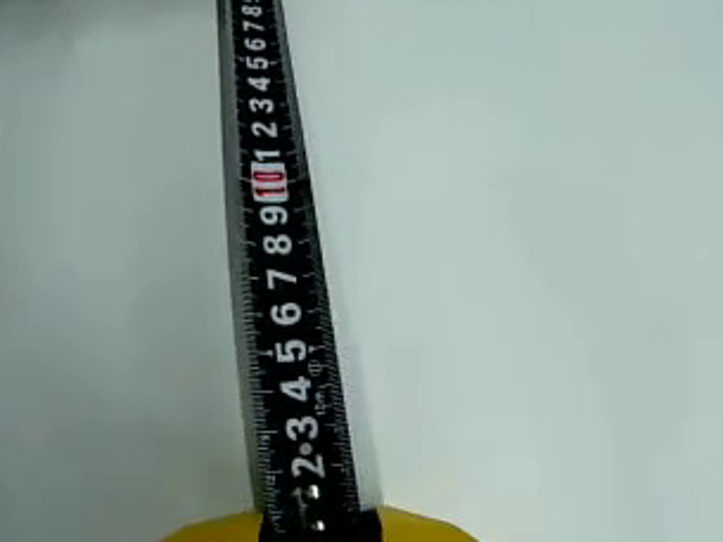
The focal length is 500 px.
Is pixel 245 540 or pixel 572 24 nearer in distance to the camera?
pixel 245 540

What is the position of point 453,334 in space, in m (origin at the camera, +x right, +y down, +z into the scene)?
(0.027, 0.019, 0.146)

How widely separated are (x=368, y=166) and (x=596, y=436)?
113 mm

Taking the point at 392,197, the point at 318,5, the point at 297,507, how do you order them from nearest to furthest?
1. the point at 297,507
2. the point at 392,197
3. the point at 318,5

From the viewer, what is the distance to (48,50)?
0.570 ft

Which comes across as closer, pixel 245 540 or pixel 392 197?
pixel 245 540

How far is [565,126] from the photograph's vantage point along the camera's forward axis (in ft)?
0.565

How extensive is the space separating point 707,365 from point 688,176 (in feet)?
0.249

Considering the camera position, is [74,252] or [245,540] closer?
[245,540]

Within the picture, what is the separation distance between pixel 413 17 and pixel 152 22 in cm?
10.9

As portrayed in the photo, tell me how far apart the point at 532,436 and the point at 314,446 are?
67 mm

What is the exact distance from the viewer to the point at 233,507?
0.413ft

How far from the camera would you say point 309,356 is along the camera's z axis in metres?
0.120

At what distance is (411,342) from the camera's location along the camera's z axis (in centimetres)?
14.4

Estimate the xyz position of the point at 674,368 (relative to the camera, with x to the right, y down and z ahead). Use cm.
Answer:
(10.8, 3.3, 14.7)

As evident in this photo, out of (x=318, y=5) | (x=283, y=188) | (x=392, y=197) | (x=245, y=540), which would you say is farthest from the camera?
(x=318, y=5)

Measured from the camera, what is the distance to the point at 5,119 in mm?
161

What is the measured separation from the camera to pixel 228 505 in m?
0.126

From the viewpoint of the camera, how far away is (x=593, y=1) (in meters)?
0.199

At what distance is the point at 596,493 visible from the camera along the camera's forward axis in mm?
133

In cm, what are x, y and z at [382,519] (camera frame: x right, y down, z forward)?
(0.5, 5.4, 10.0)

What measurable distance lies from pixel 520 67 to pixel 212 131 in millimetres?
120

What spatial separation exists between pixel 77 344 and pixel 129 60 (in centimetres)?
11.3
